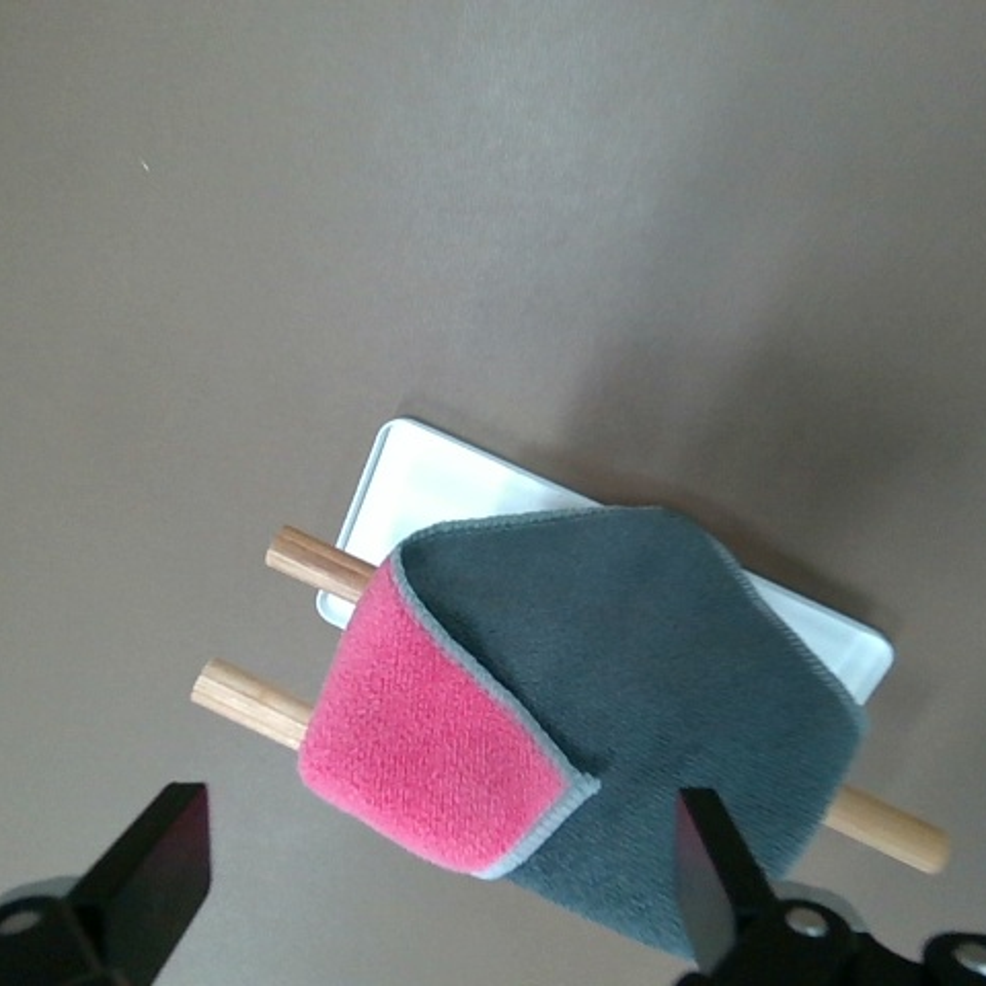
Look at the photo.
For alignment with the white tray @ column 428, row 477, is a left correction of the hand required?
yep
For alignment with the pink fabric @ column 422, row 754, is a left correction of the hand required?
yep
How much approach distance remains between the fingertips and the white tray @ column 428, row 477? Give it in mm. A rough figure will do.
roughly 191 mm
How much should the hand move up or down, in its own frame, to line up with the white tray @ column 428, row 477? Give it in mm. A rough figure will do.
up 56 mm
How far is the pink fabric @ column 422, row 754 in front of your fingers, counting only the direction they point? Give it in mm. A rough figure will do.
roughly 65 mm
